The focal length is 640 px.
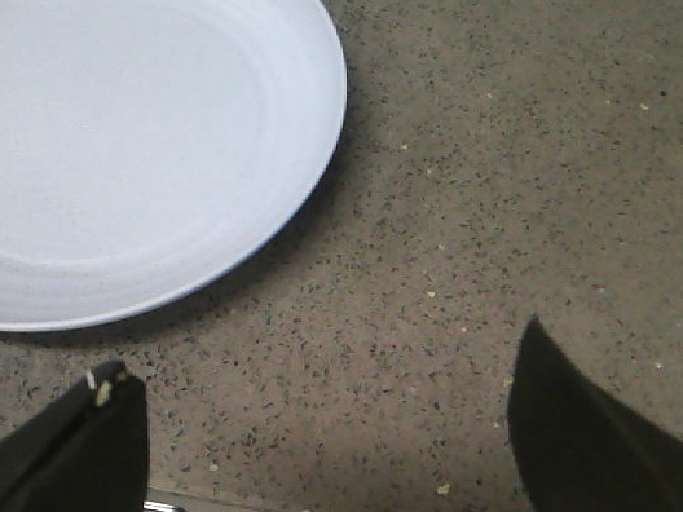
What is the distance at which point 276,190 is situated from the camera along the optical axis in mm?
260

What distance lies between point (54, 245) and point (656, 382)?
0.239 metres

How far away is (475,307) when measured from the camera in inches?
10.04

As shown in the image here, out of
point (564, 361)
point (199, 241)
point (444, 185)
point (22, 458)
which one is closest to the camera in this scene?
point (22, 458)

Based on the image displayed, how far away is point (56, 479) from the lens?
0.082 meters

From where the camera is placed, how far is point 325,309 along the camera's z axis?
0.822 feet

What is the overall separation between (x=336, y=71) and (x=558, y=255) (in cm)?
12.0

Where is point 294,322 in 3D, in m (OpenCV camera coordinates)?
(-0.018, 0.026, 0.247)

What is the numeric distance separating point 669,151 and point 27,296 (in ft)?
0.922

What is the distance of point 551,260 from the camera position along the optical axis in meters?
0.267

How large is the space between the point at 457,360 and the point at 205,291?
10.1 cm

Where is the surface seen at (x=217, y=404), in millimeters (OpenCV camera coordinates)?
(-45, 53, 231)

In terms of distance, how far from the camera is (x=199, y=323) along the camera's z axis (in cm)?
24.5

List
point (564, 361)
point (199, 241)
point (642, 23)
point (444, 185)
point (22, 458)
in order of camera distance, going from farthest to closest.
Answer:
point (642, 23), point (444, 185), point (199, 241), point (564, 361), point (22, 458)

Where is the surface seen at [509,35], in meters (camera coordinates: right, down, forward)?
(0.086, -0.113, 0.329)

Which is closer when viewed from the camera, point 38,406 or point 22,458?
point 22,458

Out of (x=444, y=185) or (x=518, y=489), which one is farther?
(x=444, y=185)

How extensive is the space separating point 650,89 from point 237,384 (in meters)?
0.241

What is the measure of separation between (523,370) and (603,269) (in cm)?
17.5

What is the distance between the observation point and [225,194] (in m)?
0.268

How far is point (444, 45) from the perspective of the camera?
1.060ft

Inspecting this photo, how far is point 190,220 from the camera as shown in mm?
262

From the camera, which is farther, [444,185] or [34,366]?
[444,185]
